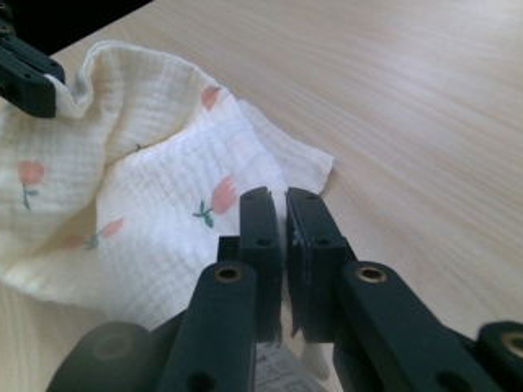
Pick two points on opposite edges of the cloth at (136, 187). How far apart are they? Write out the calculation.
Actual span ≈ 15.3 cm
Edge pixels: (59, 303), (212, 76)
Apparent span = √((212 − 59)² + (303 − 76)²) = 274 px
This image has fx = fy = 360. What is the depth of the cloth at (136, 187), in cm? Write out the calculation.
Distance = focal length × actual span / apparent span = 360 × 15.3 / 274 = 20.1 cm
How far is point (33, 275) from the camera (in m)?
0.193
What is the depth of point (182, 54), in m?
0.376
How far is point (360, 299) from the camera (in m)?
0.061
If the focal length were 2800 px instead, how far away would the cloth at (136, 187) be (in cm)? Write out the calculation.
Distance = focal length × actual span / apparent span = 2800 × 15.3 / 274 = 156.4 cm
